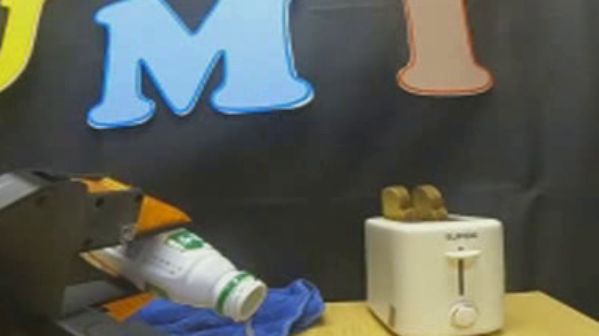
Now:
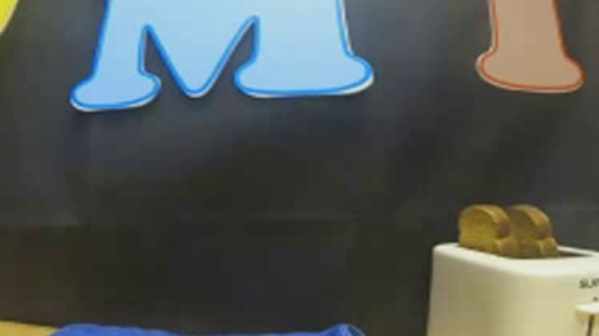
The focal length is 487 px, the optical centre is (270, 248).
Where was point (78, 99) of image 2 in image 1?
[93, 119]
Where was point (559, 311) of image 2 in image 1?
[434, 257]
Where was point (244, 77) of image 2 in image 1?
[217, 98]
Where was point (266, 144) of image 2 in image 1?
[237, 148]
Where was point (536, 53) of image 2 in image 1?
[448, 63]
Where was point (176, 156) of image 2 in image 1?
[170, 160]
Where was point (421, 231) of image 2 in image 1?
[358, 209]
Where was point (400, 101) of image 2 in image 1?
[338, 109]
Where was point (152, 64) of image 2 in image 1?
[147, 90]
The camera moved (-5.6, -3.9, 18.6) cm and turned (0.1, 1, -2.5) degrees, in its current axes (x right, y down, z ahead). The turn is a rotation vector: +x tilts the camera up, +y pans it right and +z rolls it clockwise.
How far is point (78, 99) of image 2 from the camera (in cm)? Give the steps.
Same point in image 1: (93, 119)
Lens distortion: too large to triangulate
Depth by eye ~ 59.1 cm
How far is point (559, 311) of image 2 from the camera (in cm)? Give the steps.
Same point in image 1: (434, 257)
Lens distortion: too large to triangulate
Depth by eye ~ 33.1 cm
